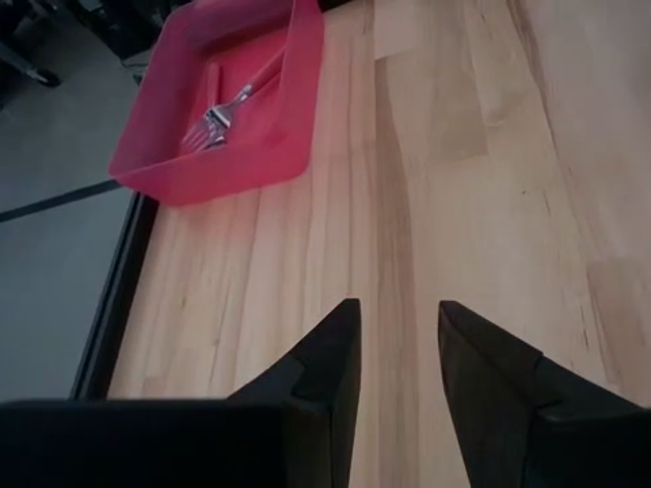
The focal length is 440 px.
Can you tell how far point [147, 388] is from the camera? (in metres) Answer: 0.375 m
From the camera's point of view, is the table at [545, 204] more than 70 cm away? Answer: No
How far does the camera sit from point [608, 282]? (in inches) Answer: 9.7 in
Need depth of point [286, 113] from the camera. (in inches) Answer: 15.0 in
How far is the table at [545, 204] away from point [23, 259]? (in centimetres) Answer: 248.7 cm
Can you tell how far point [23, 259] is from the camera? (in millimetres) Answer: 2214 mm
